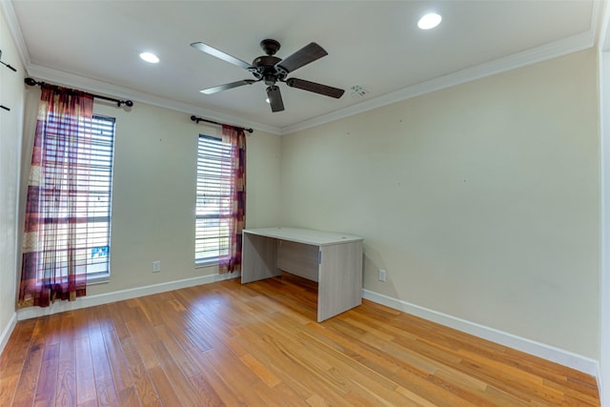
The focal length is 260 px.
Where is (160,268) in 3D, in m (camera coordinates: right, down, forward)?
(-1.85, 0.83, 3.35)

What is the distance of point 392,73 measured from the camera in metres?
2.58

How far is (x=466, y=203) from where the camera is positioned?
247 centimetres

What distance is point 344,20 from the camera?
1.83 metres

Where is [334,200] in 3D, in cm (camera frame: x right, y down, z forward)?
(41, -4, 371)

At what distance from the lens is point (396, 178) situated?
3.00m

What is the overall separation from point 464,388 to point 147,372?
7.05 feet

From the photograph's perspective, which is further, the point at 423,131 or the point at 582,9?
the point at 423,131

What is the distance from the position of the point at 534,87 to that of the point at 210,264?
408 cm

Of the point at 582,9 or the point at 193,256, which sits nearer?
the point at 582,9

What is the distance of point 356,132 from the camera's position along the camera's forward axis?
343cm

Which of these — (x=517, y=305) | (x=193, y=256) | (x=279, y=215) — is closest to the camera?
(x=517, y=305)

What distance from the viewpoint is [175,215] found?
3467mm

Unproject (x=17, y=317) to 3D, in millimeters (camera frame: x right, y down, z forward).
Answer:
(-2707, 1078, 2463)

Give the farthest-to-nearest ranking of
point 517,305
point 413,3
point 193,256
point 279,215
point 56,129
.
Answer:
point 279,215 → point 193,256 → point 56,129 → point 517,305 → point 413,3

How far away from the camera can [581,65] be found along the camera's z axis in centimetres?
196

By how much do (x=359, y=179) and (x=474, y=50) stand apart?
1.70 m

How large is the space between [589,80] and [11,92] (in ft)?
14.5

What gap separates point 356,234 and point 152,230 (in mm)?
2583

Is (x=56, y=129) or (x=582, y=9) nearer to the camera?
(x=582, y=9)

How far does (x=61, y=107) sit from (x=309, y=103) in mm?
2654

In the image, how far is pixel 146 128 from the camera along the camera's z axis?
3.23 m

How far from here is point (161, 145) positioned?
11.0 feet
